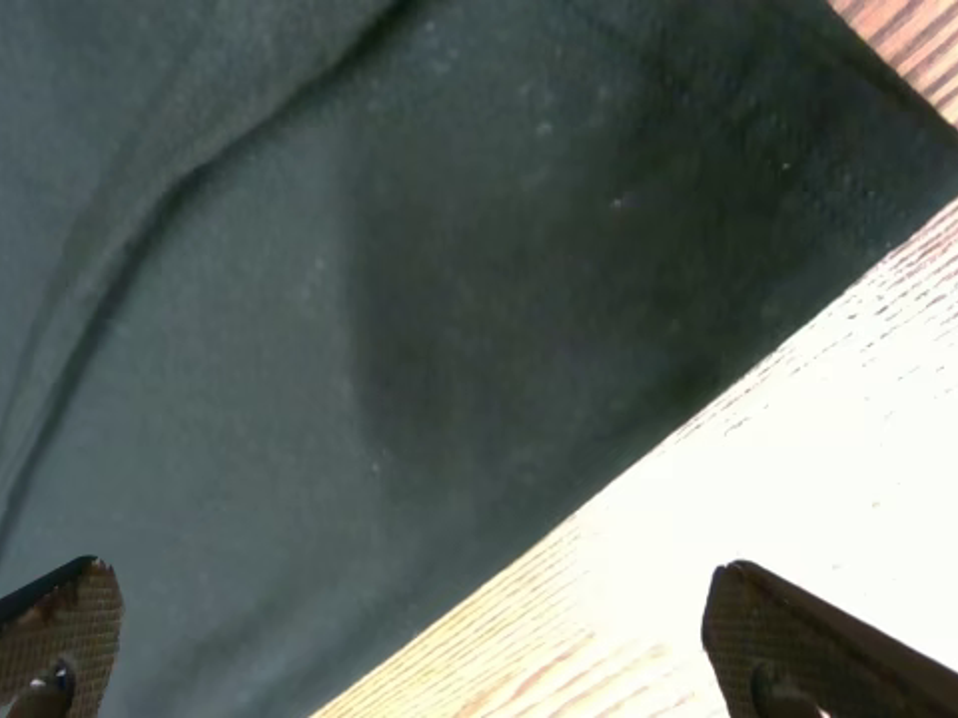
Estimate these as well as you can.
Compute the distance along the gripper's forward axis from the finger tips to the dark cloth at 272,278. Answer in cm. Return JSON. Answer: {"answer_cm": 9.2}
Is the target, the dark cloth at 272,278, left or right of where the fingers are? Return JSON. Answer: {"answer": "left"}
